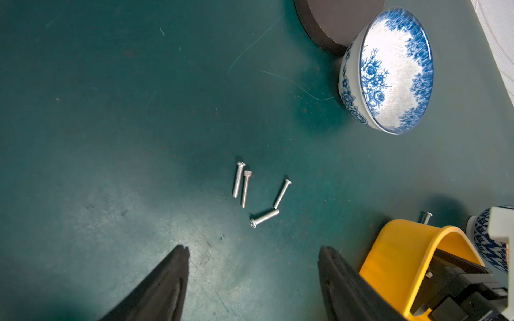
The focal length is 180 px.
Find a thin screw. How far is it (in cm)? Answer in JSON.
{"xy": [254, 222], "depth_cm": 18.2}
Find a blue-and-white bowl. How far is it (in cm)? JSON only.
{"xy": [386, 74], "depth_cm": 22.6}
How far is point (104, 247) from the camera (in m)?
0.142
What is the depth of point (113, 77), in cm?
14.3
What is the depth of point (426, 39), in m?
0.194
